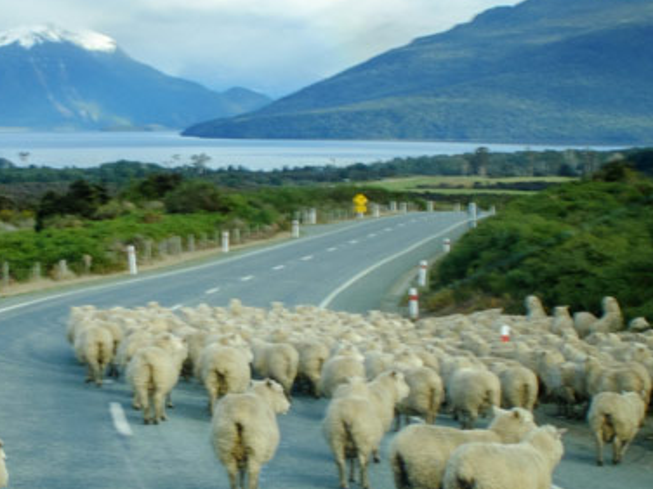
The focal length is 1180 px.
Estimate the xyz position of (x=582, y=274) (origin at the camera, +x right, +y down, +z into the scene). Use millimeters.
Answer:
(6407, 838, 31463)

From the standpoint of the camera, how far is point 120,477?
10453mm

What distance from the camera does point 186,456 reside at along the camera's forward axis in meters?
11.9

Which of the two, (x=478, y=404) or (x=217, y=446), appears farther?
(x=478, y=404)

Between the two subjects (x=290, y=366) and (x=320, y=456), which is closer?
(x=320, y=456)

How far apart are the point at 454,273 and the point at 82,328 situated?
23998mm

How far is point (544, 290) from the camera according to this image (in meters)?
32.0

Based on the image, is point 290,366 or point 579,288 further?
point 579,288

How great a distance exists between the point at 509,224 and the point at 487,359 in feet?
80.6

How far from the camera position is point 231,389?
1413 cm

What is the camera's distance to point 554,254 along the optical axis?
3379cm

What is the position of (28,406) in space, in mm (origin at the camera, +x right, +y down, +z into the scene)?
(-3776, 2055, 14597)

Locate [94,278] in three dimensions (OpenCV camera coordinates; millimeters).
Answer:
(-8614, 1228, 43426)

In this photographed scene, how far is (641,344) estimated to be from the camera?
19.9 m

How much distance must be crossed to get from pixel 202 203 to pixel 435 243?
66.7ft

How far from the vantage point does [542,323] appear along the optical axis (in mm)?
24325

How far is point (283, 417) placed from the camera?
49.8ft

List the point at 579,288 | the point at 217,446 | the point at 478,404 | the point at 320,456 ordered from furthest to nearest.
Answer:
the point at 579,288, the point at 478,404, the point at 320,456, the point at 217,446

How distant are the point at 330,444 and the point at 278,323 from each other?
9793 mm

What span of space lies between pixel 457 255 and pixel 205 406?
88.4ft

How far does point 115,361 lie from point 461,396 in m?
5.72

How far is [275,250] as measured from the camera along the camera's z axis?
57.9 metres

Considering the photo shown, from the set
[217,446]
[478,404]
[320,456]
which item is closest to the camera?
[217,446]
